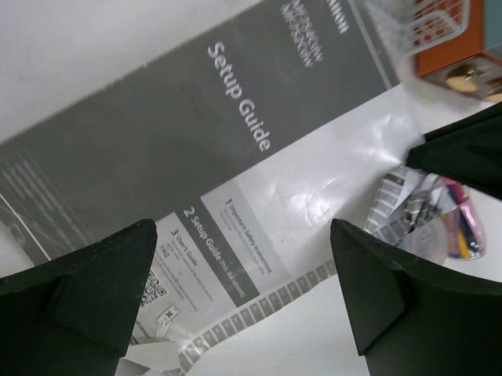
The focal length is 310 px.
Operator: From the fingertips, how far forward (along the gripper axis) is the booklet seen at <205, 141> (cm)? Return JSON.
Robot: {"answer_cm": 6.3}
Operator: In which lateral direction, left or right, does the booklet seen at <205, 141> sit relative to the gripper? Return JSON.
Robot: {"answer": "left"}
